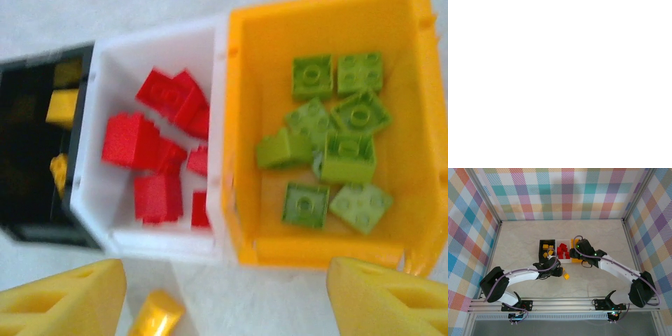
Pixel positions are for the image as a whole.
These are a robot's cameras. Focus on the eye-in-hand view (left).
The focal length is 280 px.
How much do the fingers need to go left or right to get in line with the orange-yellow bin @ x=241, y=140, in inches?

0.5in right

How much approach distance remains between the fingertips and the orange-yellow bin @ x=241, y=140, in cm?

10.2cm

